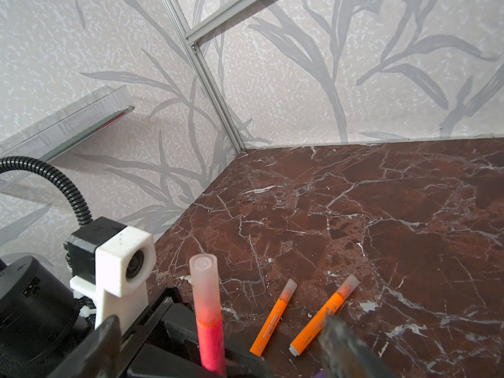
After swapping the pale translucent cylindrical cap at (203, 262) with the translucent pen cap at (351, 282), is the translucent pen cap at (351, 282) on the left or right side of the pale translucent cylindrical cap at (203, 262), as seen by the camera? -> left
If you cut out the pale translucent cylindrical cap at (203, 262) and the translucent pen cap at (351, 282) and pasted them in a row reversing their left-to-right order, which would be leftmost, the translucent pen cap at (351, 282) or the pale translucent cylindrical cap at (203, 262)? -> the translucent pen cap
